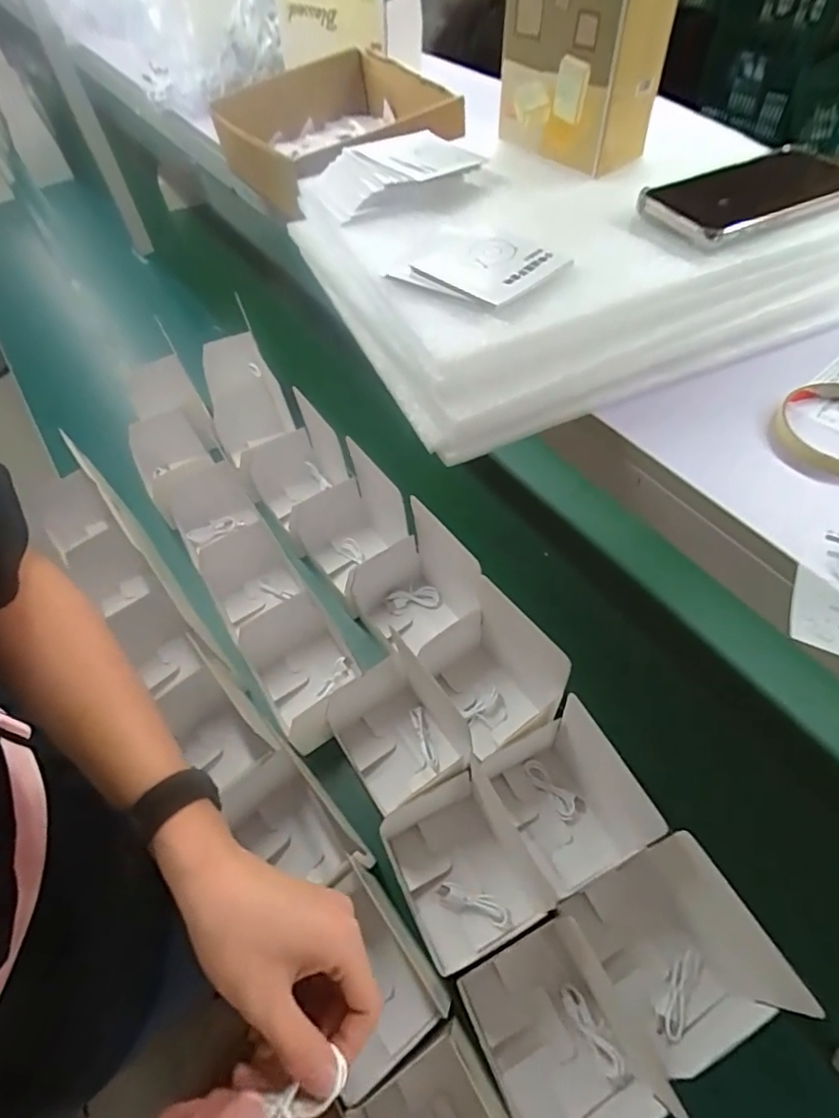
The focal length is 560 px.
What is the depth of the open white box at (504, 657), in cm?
67.2
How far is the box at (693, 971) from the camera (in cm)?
50.3
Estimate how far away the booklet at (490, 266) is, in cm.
38.4
